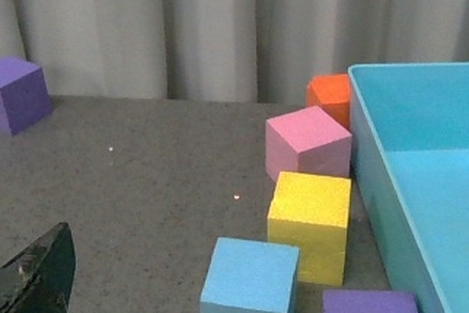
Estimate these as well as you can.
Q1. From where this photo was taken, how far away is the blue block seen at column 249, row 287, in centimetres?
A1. 38.4 cm

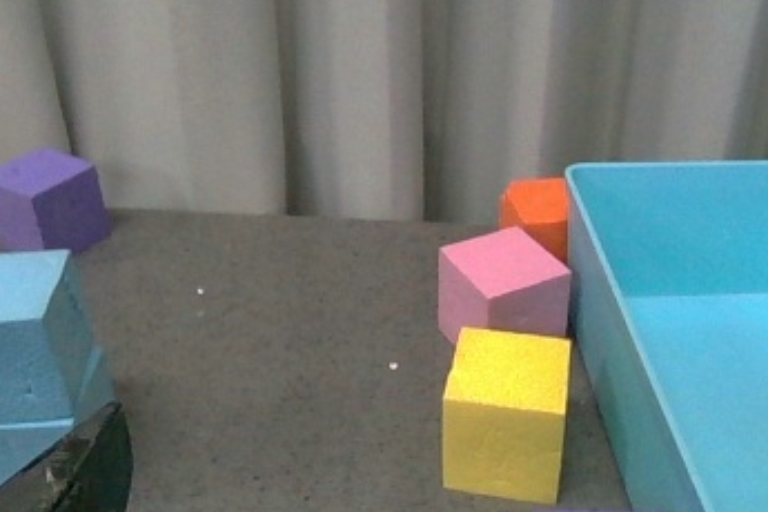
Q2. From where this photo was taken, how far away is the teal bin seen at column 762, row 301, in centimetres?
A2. 60.6 cm

